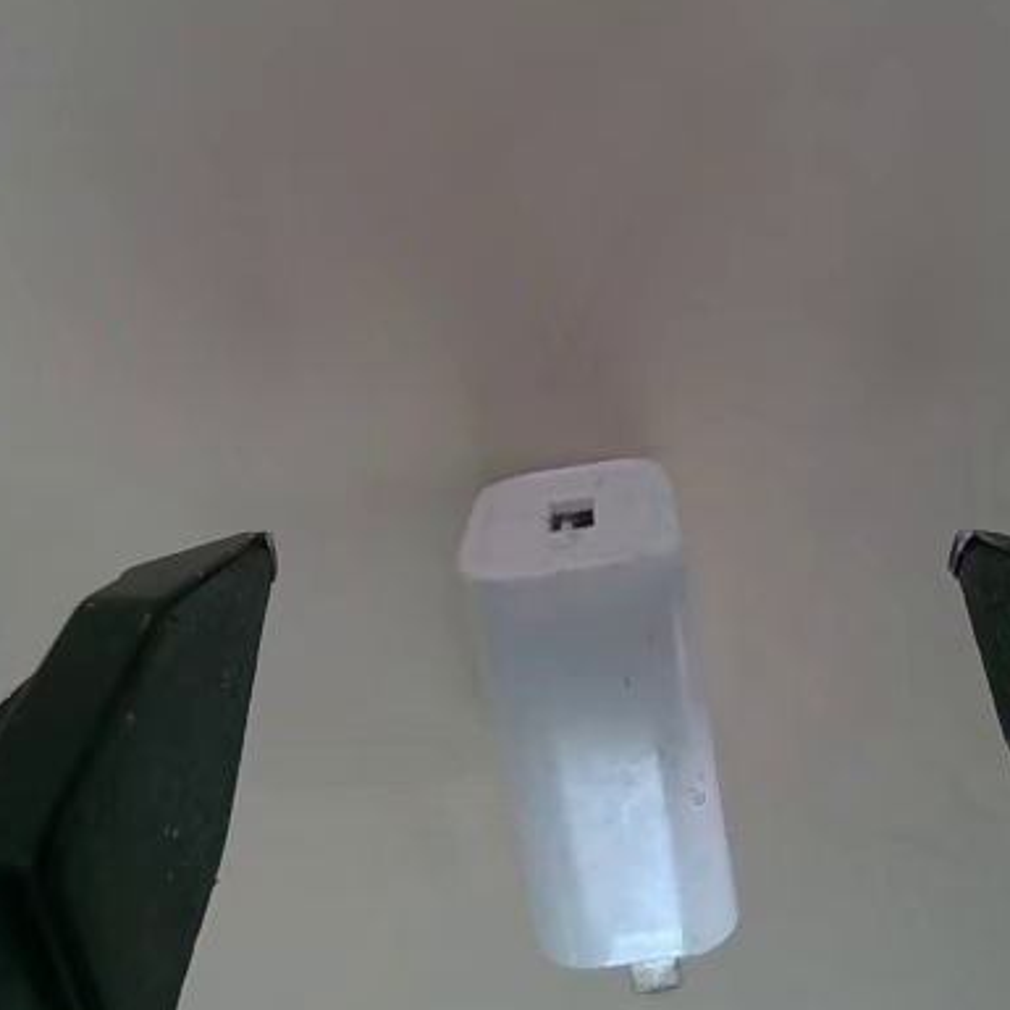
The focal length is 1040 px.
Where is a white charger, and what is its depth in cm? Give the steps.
Pixel: (599, 727)
Opposite edges: (502, 745), (707, 713)
Apparent size = √((707 - 502)² + (745 - 713)²) = 207 px
Physical size ≈ 2.3 cm
Distance = focal length × physical size / apparent size = 1040 × 2.3 / 207 = 11.6 cm
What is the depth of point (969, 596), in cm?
10.1
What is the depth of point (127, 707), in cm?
6.7
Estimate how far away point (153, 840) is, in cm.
7.1
